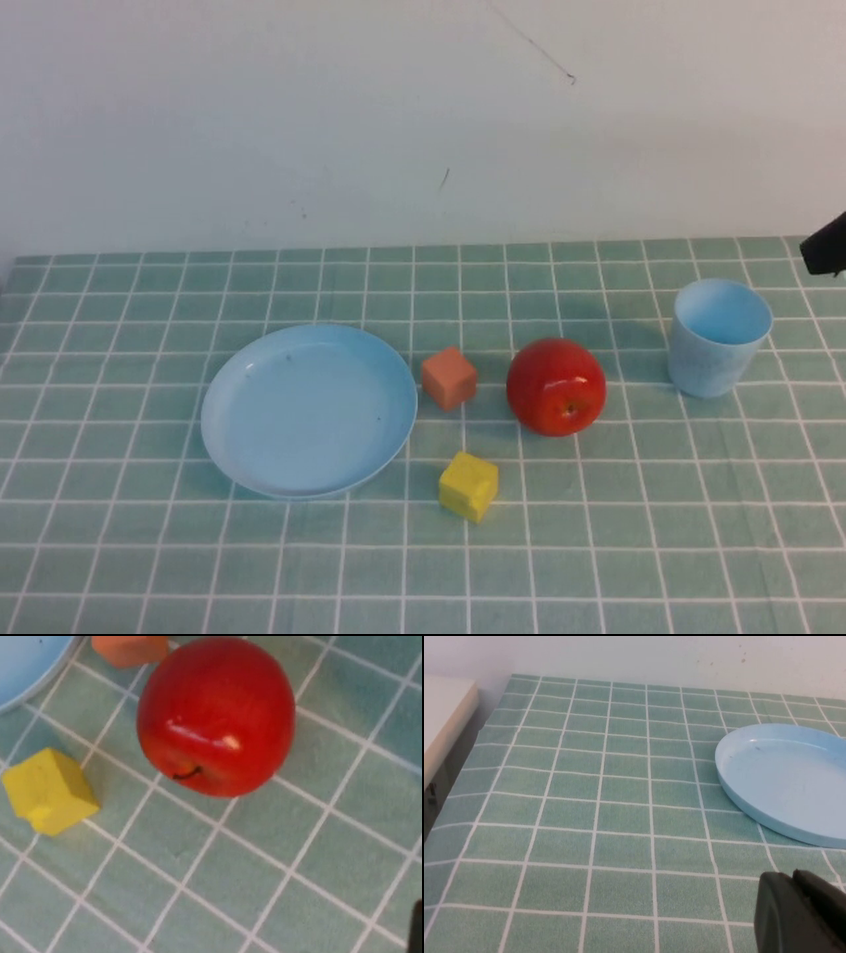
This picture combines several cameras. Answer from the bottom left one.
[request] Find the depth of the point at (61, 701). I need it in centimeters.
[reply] about 43 cm
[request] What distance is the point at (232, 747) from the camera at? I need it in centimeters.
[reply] about 32 cm
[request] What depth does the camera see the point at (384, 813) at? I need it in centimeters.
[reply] about 36 cm
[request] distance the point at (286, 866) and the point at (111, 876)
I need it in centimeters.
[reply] about 11 cm
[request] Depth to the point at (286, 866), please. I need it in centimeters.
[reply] about 37 cm
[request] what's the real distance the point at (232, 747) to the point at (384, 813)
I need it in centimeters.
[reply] about 10 cm
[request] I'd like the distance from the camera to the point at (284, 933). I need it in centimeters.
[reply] about 36 cm
